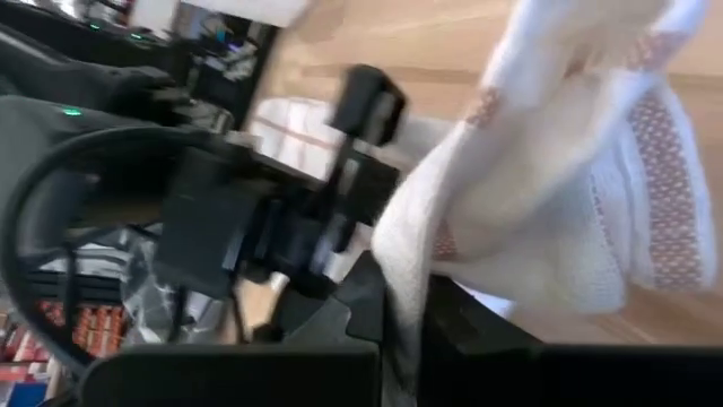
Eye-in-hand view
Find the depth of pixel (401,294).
Around 7.7 centimeters.
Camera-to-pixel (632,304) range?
Maybe 12.8 centimeters.
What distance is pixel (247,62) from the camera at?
57.7 centimeters, roughly.
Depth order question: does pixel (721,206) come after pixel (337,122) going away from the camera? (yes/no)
no
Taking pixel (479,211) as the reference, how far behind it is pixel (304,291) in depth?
Pixel (304,291) is 9.7 centimeters farther back.
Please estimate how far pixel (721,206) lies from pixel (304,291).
roughly 17.0 centimeters
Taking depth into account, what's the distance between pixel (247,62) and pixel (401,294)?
approx 58.5 centimeters
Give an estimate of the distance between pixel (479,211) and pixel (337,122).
roughly 10.7 centimeters
